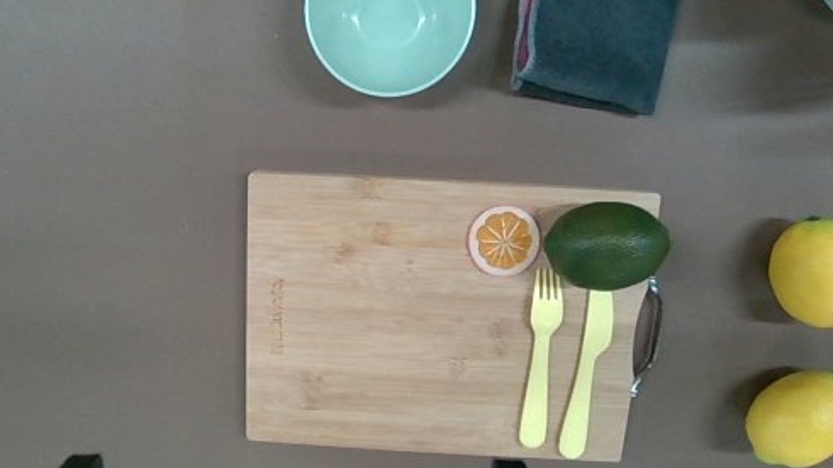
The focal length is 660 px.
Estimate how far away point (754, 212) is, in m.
0.526
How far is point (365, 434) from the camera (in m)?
0.574
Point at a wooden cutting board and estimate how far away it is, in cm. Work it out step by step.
Position in the image: (377, 319)
Endpoints: (438, 451), (454, 182)
Apparent size = √((454 − 438)² + (451 − 182)²) = 269 px
Physical size ≈ 23.7 cm
Distance from the camera = focal length × physical size ÷ apparent size = 660 × 23.7 ÷ 269 = 58.1 cm
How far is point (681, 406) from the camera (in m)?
0.563
